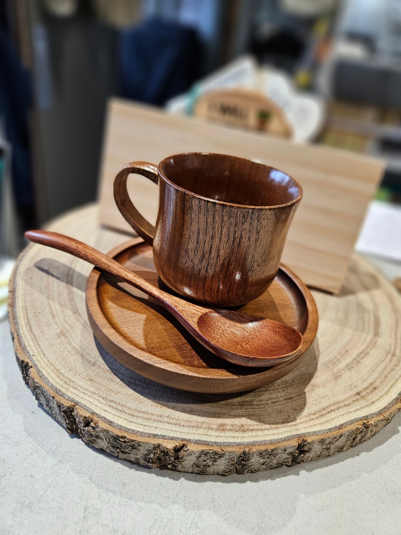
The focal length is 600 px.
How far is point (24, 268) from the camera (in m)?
0.40
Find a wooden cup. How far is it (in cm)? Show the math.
Location: (215, 223)
Edges: (115, 178), (280, 255)
Size in the image = sqrt((280 - 115)^2 + (255 - 178)^2) = 182 px
Actual size ≈ 9.9 cm
Distance from the camera = focal length * actual size / size in the image = 600 * 9.9 / 182 = 32.6 cm
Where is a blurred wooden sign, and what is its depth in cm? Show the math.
Location: (305, 163)
Edges: (106, 135), (362, 219)
Size in the image = sqrt((362 - 106)^2 + (219 - 135)^2) = 269 px
Actual size ≈ 20.6 cm
Distance from the camera = focal length * actual size / size in the image = 600 * 20.6 / 269 = 45.9 cm
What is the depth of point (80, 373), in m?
0.33
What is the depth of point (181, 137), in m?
0.47
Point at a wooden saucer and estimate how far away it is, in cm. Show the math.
Location: (173, 342)
Edges: (87, 314), (309, 345)
Size in the image = sqrt((309 - 87)^2 + (345 - 314)^2) = 224 px
Actual size ≈ 12.2 cm
Distance from the camera = focal length * actual size / size in the image = 600 * 12.2 / 224 = 32.7 cm
